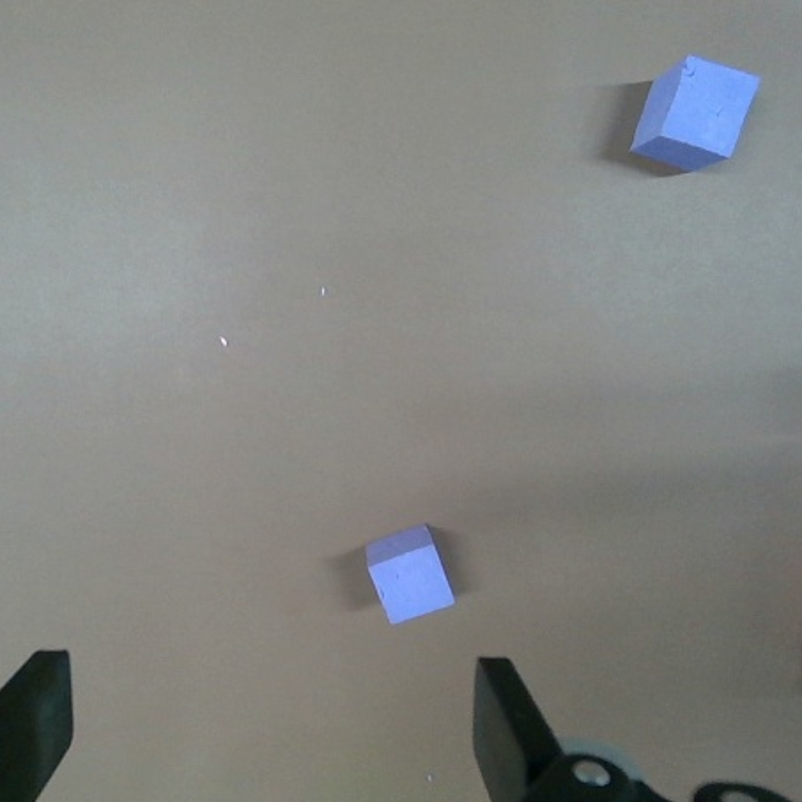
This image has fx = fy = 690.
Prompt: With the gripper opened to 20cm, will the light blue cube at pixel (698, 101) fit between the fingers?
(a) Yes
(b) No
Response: a

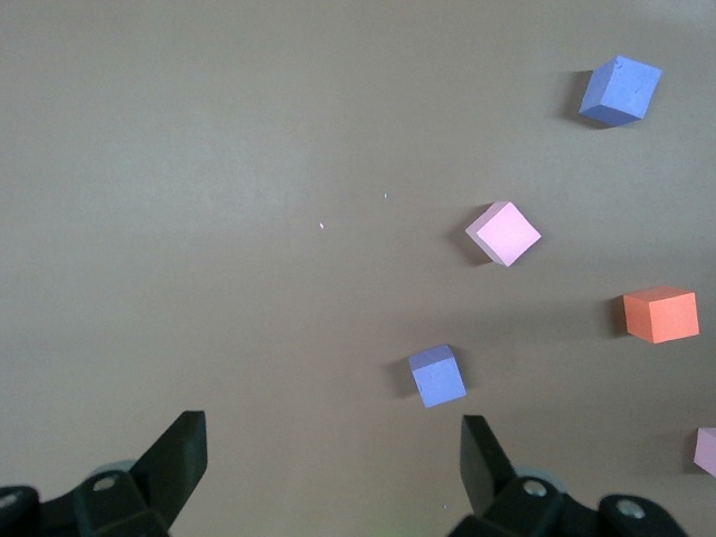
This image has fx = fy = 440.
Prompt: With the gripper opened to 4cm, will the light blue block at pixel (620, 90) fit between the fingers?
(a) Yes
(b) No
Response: b

